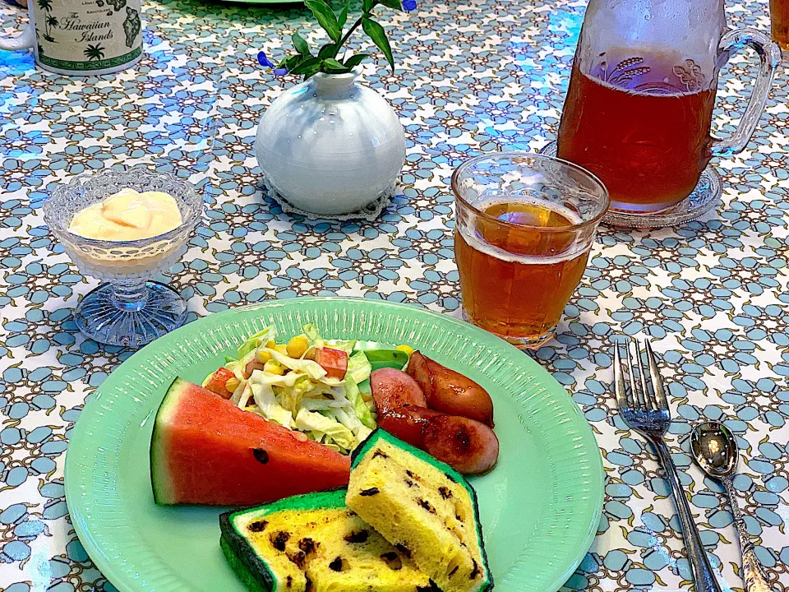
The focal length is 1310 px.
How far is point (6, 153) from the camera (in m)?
0.855
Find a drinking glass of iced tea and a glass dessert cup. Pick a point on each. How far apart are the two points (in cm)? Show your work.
Drinking glass of iced tea: pixel (523, 241), depth ≈ 67.0 cm
Glass dessert cup: pixel (124, 260), depth ≈ 67.3 cm
Difference across the image ≈ 20.4 cm
Depth difference = 67.3 − 67.0 = 0.3 cm
Total distance = √(difference across the image² + depth difference²) = √(20.4² + 0.3²) = 20.4 cm
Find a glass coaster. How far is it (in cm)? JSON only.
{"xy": [675, 212], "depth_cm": 81.9}
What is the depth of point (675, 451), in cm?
64.5
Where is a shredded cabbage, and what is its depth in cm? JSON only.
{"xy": [306, 390], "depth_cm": 62.7}
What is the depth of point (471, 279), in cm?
69.5
